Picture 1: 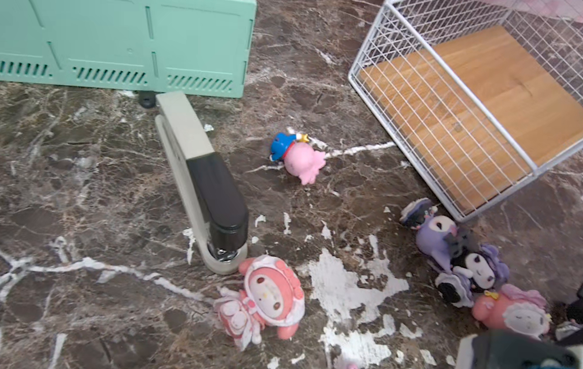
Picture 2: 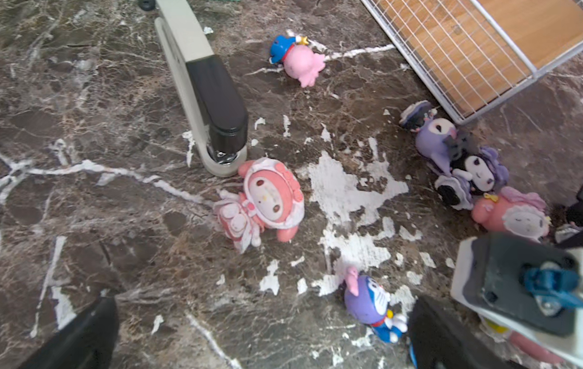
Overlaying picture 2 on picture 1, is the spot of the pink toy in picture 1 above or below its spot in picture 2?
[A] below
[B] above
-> [A] below
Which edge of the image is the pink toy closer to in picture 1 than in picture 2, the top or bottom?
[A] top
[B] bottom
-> [B] bottom
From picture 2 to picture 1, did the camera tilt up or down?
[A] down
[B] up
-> [B] up
